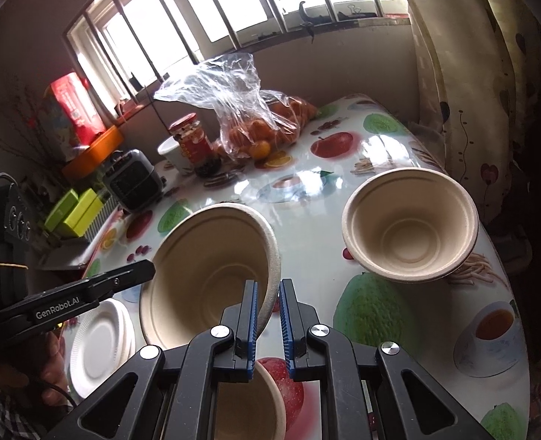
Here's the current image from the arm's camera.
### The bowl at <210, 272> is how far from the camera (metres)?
0.200 metres

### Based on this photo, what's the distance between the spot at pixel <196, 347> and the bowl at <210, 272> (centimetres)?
13.7 centimetres

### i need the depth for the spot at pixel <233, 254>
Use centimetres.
19.3 centimetres

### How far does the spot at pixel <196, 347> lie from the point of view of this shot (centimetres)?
6.6 centimetres

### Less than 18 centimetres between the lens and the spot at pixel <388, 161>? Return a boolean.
False

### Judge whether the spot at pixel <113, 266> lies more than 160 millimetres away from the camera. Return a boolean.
True

